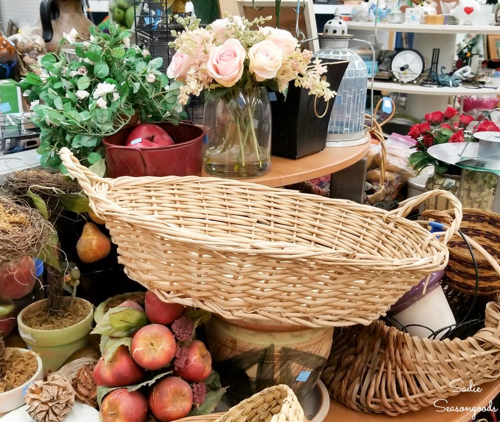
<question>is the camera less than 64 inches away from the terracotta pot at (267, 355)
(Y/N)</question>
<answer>Y</answer>
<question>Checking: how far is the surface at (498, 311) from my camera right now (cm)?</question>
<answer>Around 141.4 centimeters.</answer>
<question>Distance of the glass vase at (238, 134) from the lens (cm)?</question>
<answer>It's roughly 139.0 centimeters from the lens.</answer>
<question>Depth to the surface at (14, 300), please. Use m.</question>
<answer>About 1.437 meters from the camera.</answer>
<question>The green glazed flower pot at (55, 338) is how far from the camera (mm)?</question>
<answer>Its depth is about 1374 millimeters.</answer>
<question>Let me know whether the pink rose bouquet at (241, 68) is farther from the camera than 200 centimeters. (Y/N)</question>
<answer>N</answer>
